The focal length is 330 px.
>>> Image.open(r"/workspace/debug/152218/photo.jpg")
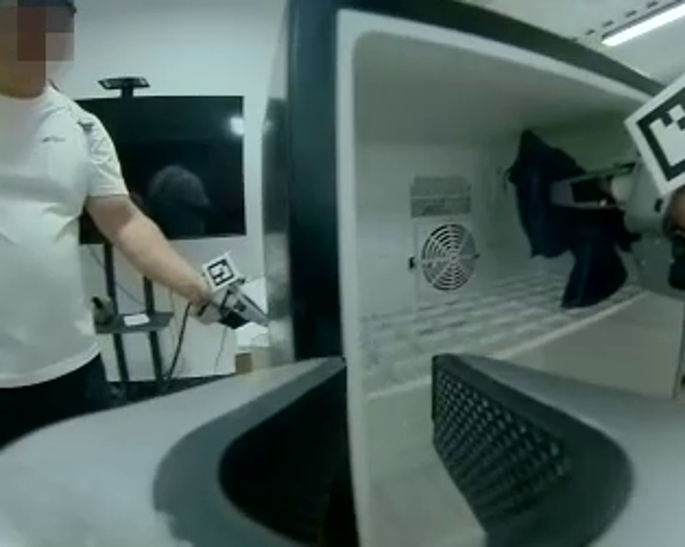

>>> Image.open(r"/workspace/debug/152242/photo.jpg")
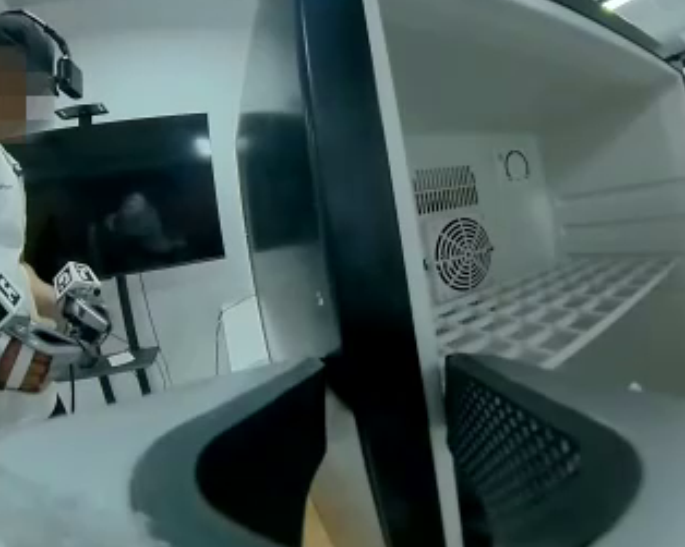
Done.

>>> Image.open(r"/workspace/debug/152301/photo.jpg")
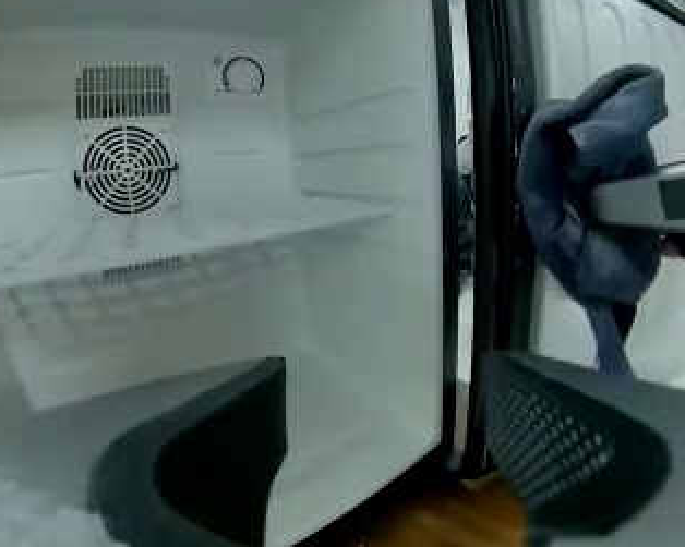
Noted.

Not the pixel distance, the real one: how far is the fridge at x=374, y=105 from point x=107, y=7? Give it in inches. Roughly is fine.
About 10 inches.
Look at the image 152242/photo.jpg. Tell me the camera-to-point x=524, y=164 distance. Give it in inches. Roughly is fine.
About 15 inches.
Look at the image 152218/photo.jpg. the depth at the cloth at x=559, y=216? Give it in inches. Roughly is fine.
About 11 inches.
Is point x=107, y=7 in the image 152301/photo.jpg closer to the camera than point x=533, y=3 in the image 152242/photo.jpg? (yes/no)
No.
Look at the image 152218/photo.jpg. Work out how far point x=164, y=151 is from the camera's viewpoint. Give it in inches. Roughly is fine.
About 59 inches.
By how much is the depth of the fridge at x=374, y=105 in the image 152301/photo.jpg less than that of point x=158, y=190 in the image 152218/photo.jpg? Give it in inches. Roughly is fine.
51 inches.
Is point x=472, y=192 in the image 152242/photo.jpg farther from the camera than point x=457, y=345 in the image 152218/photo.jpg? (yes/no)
Yes.
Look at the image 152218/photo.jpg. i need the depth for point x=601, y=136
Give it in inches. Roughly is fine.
About 12 inches.
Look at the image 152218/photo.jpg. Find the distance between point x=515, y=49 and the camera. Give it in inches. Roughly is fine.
About 6 inches.
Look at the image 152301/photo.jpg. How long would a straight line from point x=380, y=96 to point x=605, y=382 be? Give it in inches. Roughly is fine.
About 9 inches.
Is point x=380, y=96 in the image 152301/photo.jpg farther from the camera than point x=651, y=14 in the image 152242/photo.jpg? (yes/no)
No.
